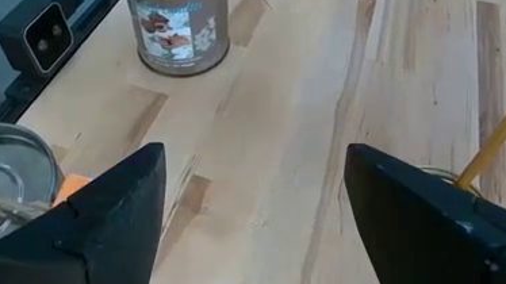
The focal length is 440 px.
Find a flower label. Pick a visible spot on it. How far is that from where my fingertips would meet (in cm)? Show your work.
Where the fingertips would meet: at (264, 157), depth ≈ 10.9 cm
Flower label: at (168, 33), depth ≈ 31.5 cm
Forward = object depth − fingertip depth = 31.5 − 10.9 = 20.6 cm
Right of the fingertips ≈ -4.9 cm
Down from the fingertips ≈ -5.5 cm
Distance = √(forward² + right² + down²) = √(20.6² + (-4.9)² + (-5.5)²) = 21.9 cm
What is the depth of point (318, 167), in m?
0.29
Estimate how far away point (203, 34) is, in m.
0.32
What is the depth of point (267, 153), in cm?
29.8
